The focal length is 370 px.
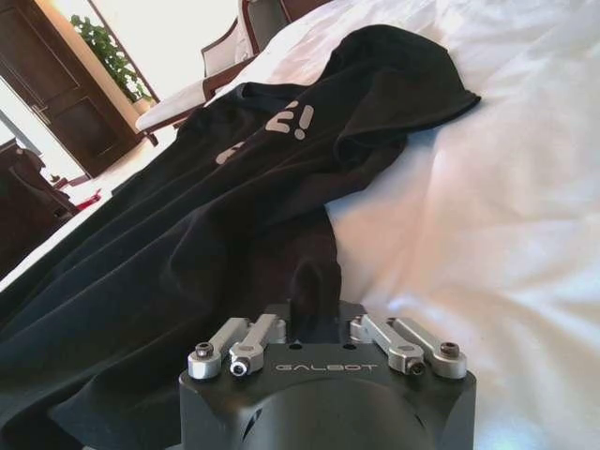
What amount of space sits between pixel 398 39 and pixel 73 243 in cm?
48.7

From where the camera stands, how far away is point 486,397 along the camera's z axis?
0.161m

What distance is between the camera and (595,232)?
0.192 metres

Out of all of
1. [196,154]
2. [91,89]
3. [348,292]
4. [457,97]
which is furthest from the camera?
[91,89]

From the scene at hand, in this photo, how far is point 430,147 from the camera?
1.042 ft

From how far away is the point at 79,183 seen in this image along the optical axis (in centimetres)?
455.0

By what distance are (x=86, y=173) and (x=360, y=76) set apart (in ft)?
15.599

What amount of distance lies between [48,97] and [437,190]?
506.8cm

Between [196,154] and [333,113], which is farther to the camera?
[196,154]

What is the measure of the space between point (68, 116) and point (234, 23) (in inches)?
92.25

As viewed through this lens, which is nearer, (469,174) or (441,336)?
(441,336)

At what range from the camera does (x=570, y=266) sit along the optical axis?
185 mm

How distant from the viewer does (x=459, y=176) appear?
0.890 feet

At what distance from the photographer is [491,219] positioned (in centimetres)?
22.8

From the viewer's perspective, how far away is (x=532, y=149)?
10.06 inches

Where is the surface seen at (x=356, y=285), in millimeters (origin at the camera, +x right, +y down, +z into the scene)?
(41, 38, 243)

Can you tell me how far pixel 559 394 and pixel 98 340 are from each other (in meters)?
0.298

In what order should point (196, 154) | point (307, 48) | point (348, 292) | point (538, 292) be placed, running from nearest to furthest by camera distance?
point (538, 292) → point (348, 292) → point (196, 154) → point (307, 48)

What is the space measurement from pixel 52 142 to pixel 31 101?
457 mm

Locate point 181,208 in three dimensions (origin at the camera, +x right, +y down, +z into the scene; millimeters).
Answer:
(-121, -20, 391)

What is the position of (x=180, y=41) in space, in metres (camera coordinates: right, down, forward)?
(-1.196, -1.939, 3.813)

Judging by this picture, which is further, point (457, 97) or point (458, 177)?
point (457, 97)

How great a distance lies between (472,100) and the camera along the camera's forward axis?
0.328 m
